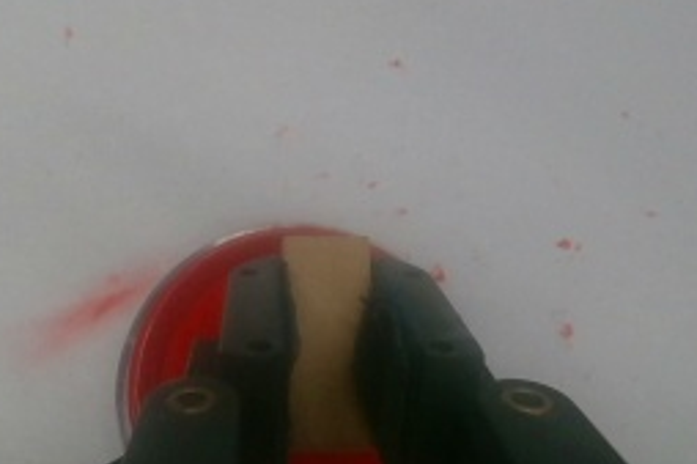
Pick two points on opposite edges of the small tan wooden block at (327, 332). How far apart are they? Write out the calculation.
True size ≈ 3.8 cm
Edge pixels: (326, 236), (329, 448)
Apparent size = √((329 − 326)² + (448 − 236)²) = 212 px
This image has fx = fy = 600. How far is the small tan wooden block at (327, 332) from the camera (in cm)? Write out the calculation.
Distance from the camera = focal length × true size ÷ apparent size = 600 × 3.8 ÷ 212 = 10.8 cm
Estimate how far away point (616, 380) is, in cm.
15.3
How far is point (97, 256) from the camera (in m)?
0.155
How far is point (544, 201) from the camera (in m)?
0.173
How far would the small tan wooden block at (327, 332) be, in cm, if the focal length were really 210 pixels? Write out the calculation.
Distance from the camera = focal length × true size ÷ apparent size = 210 × 3.8 ÷ 212 = 3.8 cm
